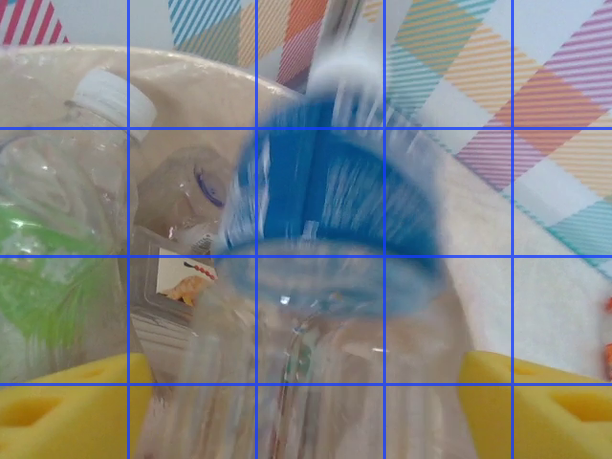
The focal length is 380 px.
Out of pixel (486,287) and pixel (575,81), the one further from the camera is pixel (486,287).
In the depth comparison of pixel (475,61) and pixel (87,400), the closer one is pixel (87,400).
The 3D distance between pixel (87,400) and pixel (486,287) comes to 20 inches.
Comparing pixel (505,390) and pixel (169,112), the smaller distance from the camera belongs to pixel (505,390).
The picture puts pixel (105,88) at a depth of 6 inches.
